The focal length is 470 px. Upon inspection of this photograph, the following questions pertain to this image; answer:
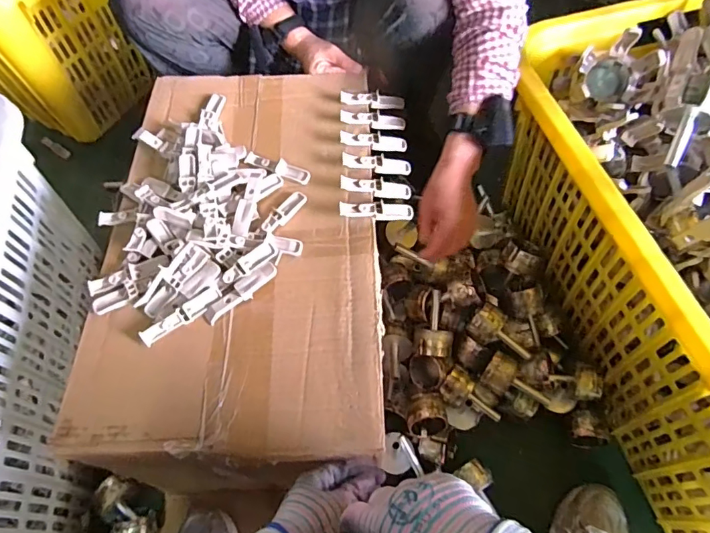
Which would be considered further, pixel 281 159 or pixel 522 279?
pixel 522 279

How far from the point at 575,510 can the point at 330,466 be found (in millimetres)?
466

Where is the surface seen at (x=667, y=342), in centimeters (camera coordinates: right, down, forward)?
(37.8, 9.2, 57.7)

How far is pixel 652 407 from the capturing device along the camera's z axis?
2.167 feet

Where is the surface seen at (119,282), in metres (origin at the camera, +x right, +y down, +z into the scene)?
(-0.304, 0.020, 0.613)

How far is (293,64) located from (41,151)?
77.0cm

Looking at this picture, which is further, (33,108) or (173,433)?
(33,108)

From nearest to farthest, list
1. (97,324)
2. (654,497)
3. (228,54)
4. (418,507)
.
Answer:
(418,507)
(97,324)
(654,497)
(228,54)

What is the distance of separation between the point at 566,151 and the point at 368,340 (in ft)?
1.18

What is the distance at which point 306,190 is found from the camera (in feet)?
2.27

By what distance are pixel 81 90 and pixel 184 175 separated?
2.418 feet

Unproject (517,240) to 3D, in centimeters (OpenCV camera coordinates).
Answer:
(29.8, -4.8, 87.1)

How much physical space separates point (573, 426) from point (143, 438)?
0.68 metres

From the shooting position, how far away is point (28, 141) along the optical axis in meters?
1.25

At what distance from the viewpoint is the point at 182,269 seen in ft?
2.00

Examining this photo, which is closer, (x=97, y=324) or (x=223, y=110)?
(x=97, y=324)

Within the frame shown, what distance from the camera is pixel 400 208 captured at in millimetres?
665

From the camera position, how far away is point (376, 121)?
2.424 feet

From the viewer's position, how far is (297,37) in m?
0.82

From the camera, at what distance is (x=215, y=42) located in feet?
2.85

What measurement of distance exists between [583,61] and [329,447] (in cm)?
60.6

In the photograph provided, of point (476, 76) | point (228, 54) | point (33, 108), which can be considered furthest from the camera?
point (33, 108)

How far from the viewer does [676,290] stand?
0.50 meters
